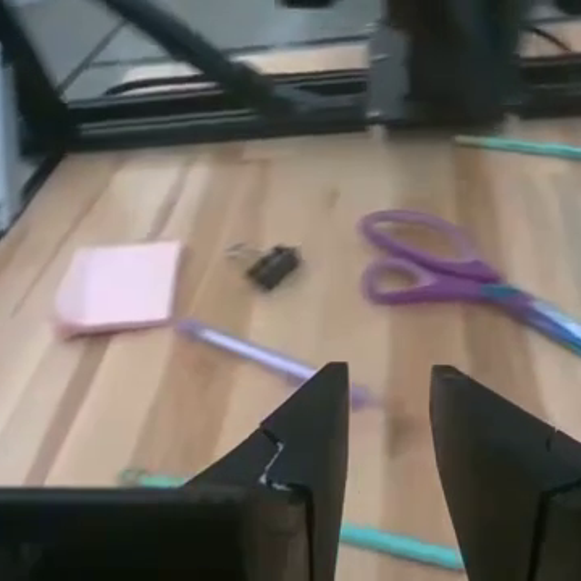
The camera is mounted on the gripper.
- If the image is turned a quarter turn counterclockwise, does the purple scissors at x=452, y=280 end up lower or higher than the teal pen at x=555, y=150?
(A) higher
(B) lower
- (B) lower
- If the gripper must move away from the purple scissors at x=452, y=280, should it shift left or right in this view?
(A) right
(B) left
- (B) left
